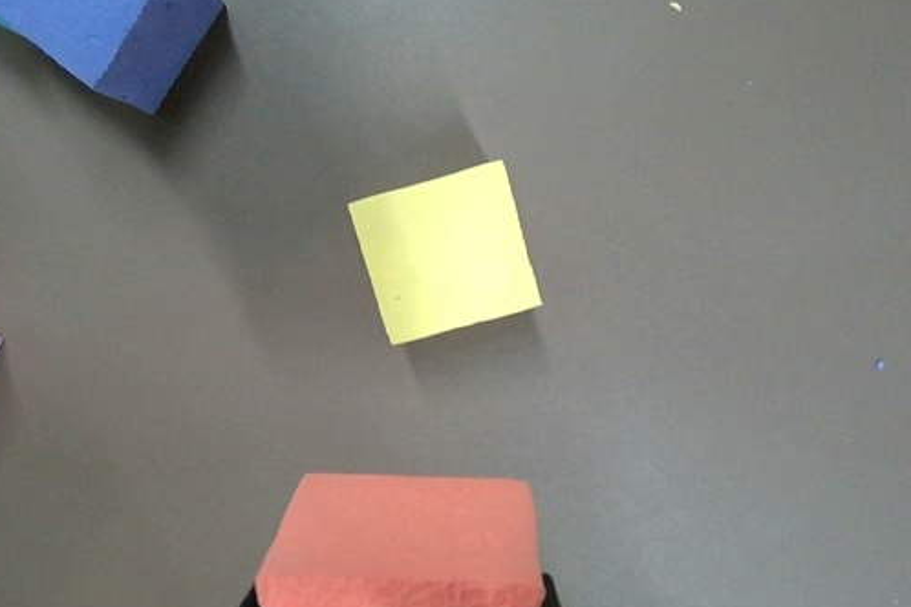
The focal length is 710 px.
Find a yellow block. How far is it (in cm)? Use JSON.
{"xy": [441, 242], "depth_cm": 27.8}
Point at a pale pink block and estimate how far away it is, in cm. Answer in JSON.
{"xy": [401, 589], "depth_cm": 13.1}
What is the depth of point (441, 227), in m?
0.277
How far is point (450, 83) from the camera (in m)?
0.324
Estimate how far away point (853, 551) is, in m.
0.364
